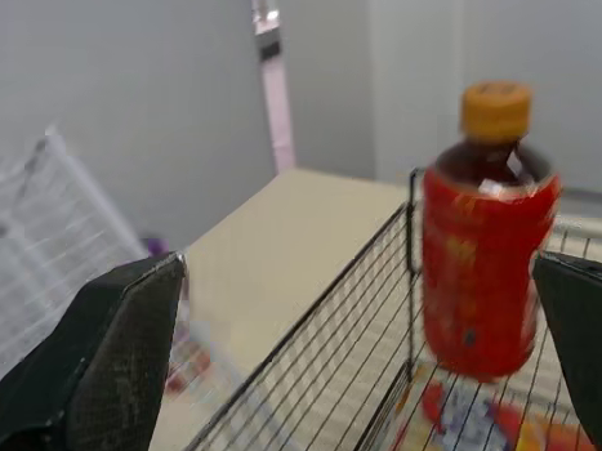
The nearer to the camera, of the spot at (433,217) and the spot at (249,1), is the spot at (433,217).
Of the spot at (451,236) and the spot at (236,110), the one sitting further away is the spot at (236,110).
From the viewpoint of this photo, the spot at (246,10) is 847 mm away.
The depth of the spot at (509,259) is 207 mm.
